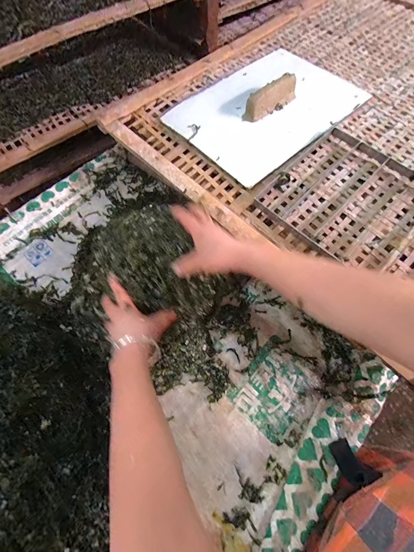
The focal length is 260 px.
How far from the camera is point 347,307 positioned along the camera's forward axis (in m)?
0.271

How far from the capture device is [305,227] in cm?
46.0

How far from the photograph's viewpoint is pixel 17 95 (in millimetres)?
781

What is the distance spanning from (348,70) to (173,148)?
0.491m

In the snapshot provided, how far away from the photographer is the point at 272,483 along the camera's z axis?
0.418 metres

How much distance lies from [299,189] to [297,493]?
50.1cm

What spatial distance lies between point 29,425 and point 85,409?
77 millimetres

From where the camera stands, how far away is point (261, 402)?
0.473 metres

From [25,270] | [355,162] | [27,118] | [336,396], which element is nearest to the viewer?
[336,396]

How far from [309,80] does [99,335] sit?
724 millimetres

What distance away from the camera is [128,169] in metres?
0.699

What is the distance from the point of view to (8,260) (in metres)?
0.598

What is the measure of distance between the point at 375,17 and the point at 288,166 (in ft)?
2.156

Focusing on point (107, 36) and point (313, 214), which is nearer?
point (313, 214)

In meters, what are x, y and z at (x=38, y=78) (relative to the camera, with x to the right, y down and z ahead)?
(-0.523, -0.611, 0.811)

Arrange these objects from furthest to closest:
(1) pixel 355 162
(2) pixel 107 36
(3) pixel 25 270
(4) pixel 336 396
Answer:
(2) pixel 107 36, (3) pixel 25 270, (1) pixel 355 162, (4) pixel 336 396

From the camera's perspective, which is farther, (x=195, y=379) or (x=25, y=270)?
(x=25, y=270)

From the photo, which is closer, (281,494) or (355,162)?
(281,494)

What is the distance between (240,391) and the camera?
0.481 metres

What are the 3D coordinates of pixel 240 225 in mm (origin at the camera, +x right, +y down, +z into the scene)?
(59, -88, 457)

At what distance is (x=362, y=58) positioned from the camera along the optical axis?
66.7cm

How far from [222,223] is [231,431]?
1.190 feet

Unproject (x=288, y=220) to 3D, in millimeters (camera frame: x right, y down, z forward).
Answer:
(145, -100, 466)
